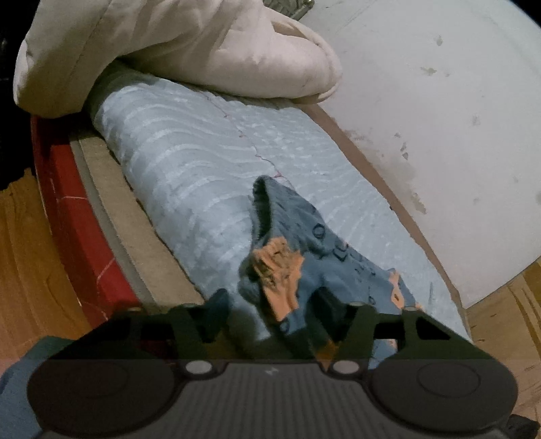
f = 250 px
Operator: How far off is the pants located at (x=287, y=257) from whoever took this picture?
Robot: 15.0 cm
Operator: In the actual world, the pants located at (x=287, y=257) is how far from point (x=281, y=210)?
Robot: 3.5 cm
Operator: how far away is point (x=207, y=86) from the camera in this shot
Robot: 33.0 cm
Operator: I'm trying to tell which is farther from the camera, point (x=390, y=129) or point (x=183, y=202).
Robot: point (x=390, y=129)
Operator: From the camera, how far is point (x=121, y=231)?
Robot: 17.5 cm
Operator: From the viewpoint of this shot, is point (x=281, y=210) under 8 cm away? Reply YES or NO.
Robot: NO
